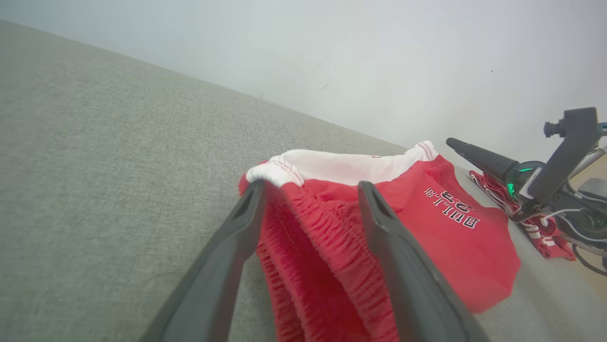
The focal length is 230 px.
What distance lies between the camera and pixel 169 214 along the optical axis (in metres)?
0.13

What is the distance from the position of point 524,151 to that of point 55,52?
3.930 feet

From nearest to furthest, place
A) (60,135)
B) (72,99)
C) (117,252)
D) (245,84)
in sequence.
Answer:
1. (117,252)
2. (60,135)
3. (72,99)
4. (245,84)

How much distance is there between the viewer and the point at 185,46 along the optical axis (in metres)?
0.40

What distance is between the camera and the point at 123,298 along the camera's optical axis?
93mm

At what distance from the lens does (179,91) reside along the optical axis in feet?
0.75

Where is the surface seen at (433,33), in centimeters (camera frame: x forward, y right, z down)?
(46.7, 26.9, -27.0)

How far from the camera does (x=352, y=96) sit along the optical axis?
0.53 metres

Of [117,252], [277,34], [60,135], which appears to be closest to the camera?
[117,252]

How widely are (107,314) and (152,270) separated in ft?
0.07

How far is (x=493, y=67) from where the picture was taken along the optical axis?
549 mm

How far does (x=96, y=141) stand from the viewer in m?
0.14

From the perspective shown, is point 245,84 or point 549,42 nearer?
point 245,84

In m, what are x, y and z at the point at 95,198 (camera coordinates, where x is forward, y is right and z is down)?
(0.116, -0.109, 0.018)

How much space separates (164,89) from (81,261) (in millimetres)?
173

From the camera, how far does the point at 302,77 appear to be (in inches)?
18.79

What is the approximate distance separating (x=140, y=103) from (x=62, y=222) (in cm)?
11.7

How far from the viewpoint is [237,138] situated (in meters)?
0.20

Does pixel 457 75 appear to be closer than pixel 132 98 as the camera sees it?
No

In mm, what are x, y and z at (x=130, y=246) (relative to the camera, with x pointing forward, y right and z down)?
(108, -83, 40)

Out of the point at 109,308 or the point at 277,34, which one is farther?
the point at 277,34

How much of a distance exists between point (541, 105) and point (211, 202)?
967 mm

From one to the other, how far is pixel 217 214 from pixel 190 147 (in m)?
0.06
